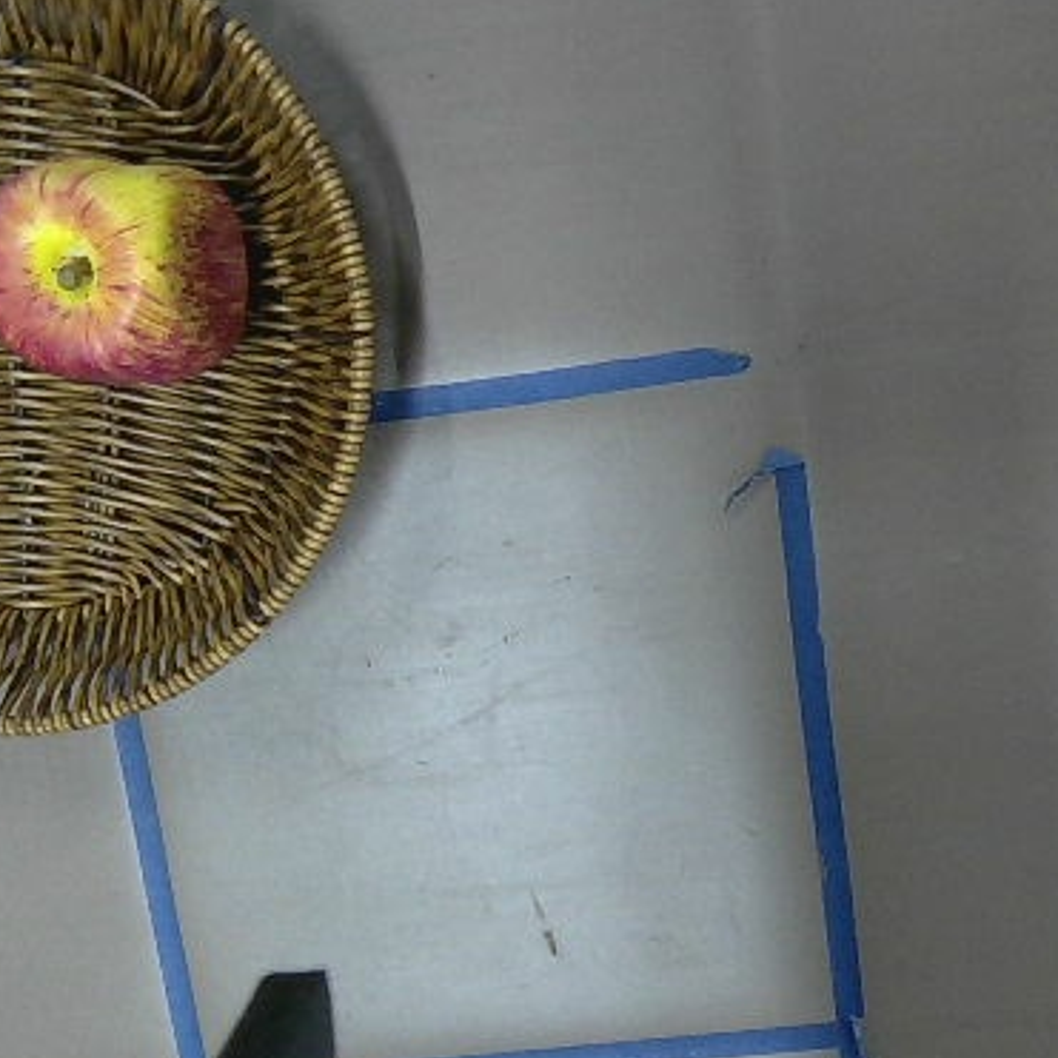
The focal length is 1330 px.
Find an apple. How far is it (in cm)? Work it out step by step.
Position in the image: (109, 269)
Edge pixels: (106, 382), (121, 163)
Size in pixels = sqrt((121 - 106)^2 + (382 - 163)^2) = 220 px
True size: about 6.0 cm
Depth = focal length * true size / size in pixels = 1330 * 6.0 / 220 = 36.3 cm
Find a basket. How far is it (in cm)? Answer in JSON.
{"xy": [52, 663], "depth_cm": 43.7}
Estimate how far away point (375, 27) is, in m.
0.41
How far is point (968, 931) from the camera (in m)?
0.46
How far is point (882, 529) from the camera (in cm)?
43.2
